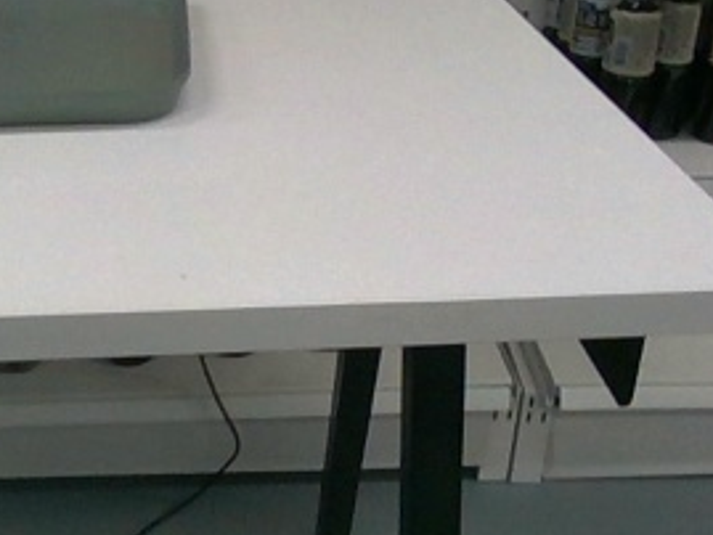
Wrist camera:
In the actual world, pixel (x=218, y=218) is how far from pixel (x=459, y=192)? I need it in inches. approx. 4.4 in
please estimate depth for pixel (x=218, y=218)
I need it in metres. approx. 0.454 m
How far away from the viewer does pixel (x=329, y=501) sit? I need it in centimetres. approx. 120.4 cm
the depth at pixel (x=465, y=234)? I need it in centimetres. approx. 45.1 cm
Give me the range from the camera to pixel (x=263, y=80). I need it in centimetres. approx. 61.6 cm
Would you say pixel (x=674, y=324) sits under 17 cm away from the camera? no
